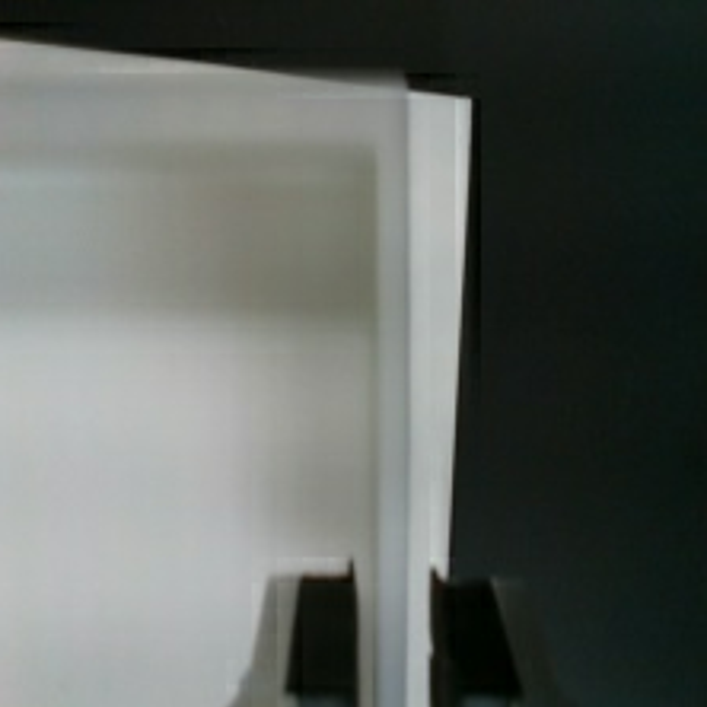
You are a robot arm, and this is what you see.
point [619, 310] range from camera (cm) ... 18.3
point [536, 253] z-depth (cm) ... 18.2
viewer distance to point [511, 167] (cm) ... 17.9
